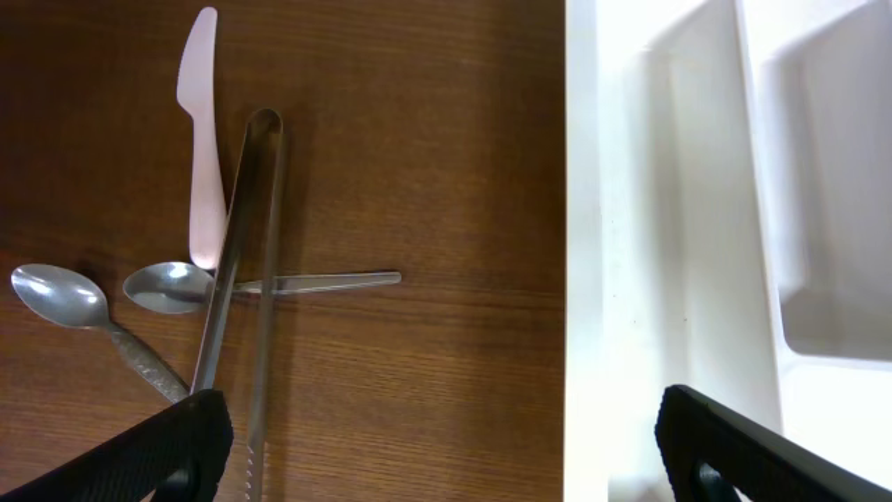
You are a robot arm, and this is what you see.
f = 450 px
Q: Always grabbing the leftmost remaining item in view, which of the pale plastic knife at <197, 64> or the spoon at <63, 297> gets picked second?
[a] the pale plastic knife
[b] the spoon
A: a
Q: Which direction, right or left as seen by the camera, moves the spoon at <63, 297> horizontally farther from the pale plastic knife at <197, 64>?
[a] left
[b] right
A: a
